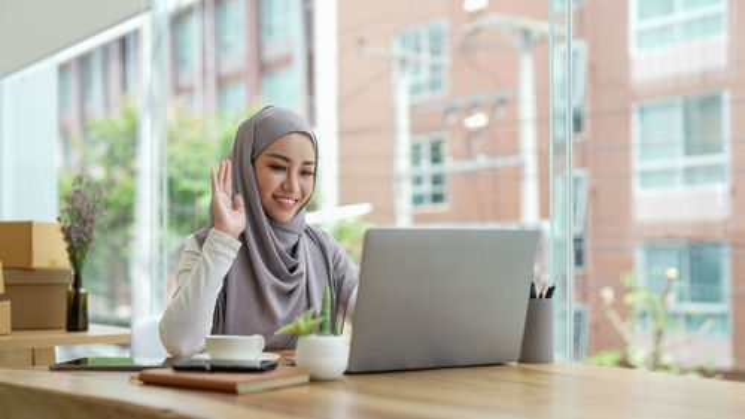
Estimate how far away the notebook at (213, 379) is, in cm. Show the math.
Edge pixels: (140, 381), (309, 377)
Real size ≈ 23.4 cm
Size in pixels = √((309 − 140)² + (381 − 377)²) = 169 px
Focal length ≈ 810 px
Distance from the camera = focal length × real size ÷ size in pixels = 810 × 23.4 ÷ 169 = 112.2 cm
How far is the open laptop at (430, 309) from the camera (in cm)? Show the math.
Edge pixels: (355, 300), (529, 300)
Real size ≈ 28.1 cm
Size in pixels = 529 − 355 = 174 px
Distance from the camera = focal length × real size ÷ size in pixels = 810 × 28.1 ÷ 174 = 130.8 cm
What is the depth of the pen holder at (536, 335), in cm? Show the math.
Edge pixels: (539, 298), (536, 363)
Real size ≈ 11.8 cm
Size in pixels = √((539 − 536)² + (363 − 298)²) = 65 px
Distance from the camera = focal length × real size ÷ size in pixels = 810 × 11.8 ÷ 65 = 147.0 cm
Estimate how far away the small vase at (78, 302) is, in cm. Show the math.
Edge pixels: (77, 272), (77, 332)
Real size ≈ 18.1 cm
Size in pixels = 332 − 272 = 60 px
Distance from the camera = focal length × real size ÷ size in pixels = 810 × 18.1 ÷ 60 = 244.4 cm
